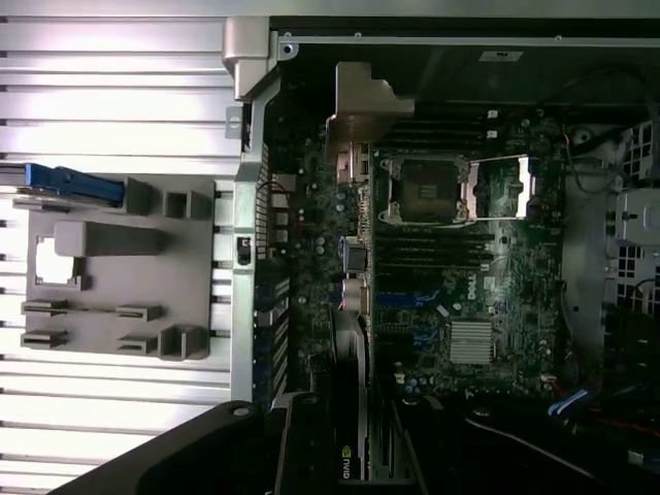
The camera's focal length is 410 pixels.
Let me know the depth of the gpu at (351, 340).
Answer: That's 14.5 centimeters.
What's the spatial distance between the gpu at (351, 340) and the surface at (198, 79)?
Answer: ~42.2 centimeters
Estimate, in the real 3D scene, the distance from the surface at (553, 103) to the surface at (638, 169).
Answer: Estimated: 10.7 centimeters.
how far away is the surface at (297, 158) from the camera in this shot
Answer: The camera is 43.8 centimeters from the surface at (297, 158).
